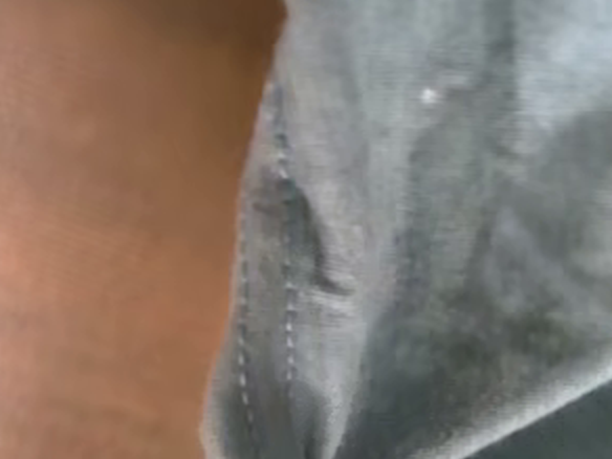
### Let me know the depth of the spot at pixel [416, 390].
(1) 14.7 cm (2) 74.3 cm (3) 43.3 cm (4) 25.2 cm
1

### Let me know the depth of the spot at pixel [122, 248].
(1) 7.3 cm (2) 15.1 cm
2

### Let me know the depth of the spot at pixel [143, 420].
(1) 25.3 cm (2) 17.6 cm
2

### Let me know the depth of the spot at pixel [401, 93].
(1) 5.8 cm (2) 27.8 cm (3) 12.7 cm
3

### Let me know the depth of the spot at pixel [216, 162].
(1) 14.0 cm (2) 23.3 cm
1

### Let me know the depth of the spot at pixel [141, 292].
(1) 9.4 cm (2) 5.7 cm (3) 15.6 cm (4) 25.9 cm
3

